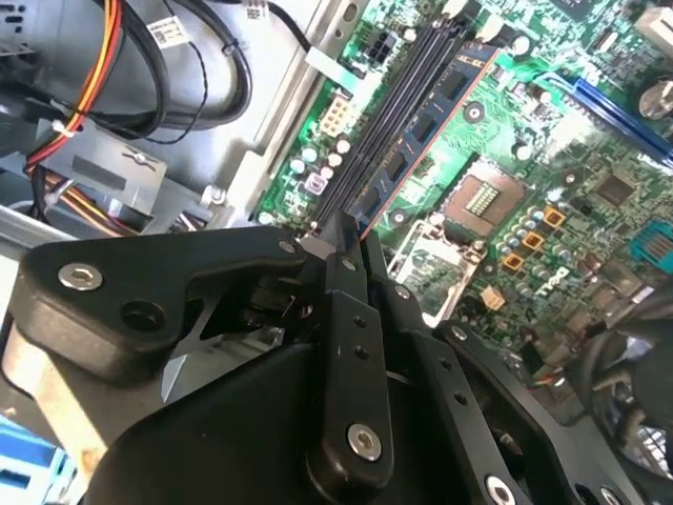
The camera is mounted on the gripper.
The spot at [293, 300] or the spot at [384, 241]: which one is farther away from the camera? spot at [384, 241]
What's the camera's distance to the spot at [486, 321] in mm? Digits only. 306
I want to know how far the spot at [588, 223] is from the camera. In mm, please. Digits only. 266
